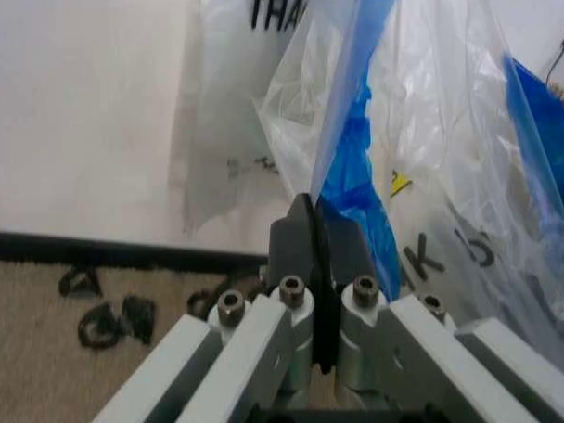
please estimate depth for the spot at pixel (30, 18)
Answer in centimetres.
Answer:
About 33.2 cm.
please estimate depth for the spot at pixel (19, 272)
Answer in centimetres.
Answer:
About 49.9 cm.
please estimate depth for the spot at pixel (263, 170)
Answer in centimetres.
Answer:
About 50.7 cm.
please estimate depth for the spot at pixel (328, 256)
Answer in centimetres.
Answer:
About 10.1 cm.
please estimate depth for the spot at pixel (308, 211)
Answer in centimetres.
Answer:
About 12.6 cm.
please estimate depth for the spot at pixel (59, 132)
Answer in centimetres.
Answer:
About 40.7 cm.
